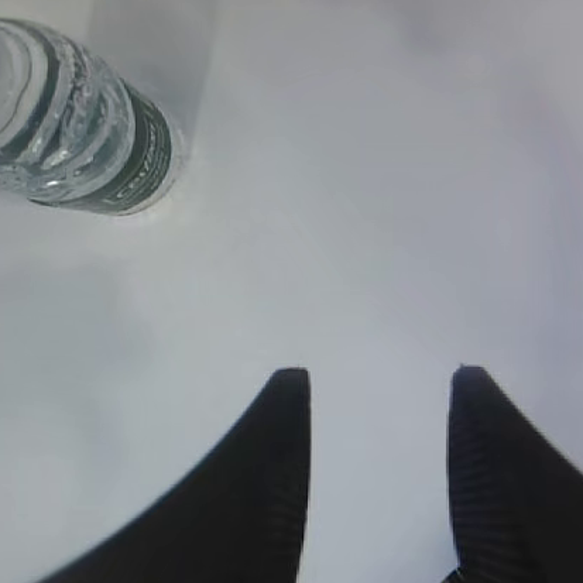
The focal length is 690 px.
left or right to line up w/ the bottle located at x=21, y=106? Answer: left
